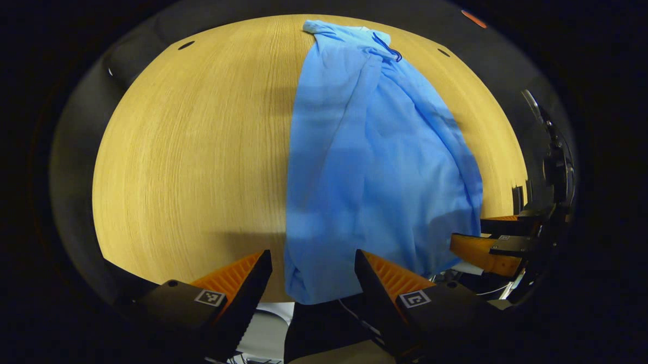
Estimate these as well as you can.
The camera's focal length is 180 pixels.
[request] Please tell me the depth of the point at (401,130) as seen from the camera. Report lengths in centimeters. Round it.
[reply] 20 cm
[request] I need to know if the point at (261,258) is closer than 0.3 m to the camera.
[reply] Yep
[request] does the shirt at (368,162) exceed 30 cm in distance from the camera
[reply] Nope
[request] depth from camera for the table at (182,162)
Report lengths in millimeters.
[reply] 167 mm
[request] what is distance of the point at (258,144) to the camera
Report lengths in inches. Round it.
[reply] 7 in
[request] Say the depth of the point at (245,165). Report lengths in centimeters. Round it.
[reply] 18 cm
